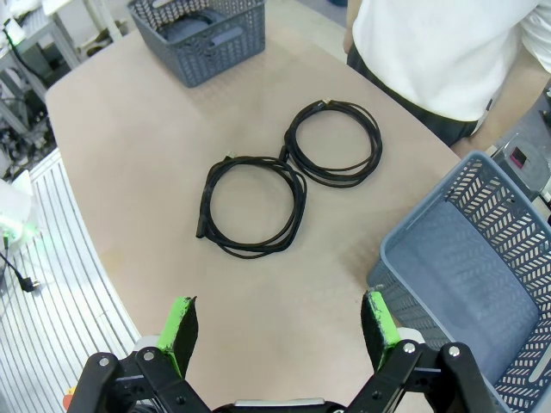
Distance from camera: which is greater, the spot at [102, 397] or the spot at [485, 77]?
the spot at [485, 77]
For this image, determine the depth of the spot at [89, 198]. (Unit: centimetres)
~50.2 centimeters
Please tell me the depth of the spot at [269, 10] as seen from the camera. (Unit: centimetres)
~221.3 centimeters
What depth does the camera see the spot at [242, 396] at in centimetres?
~36.3 centimeters
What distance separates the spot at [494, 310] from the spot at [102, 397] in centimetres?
~50.5 centimeters
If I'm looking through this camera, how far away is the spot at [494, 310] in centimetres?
~37.9 centimeters
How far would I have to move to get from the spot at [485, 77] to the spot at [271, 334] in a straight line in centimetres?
~56.1 centimeters
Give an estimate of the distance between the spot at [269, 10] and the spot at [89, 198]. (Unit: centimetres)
~239.9 centimeters
